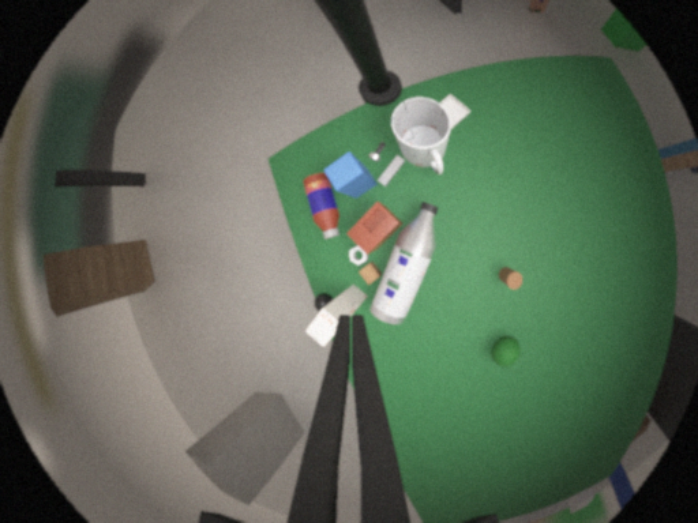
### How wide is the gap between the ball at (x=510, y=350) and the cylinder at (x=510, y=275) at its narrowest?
0.102m

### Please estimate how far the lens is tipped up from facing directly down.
21°

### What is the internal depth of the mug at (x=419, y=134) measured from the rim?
0.105m

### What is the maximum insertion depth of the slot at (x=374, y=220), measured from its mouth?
0.010m

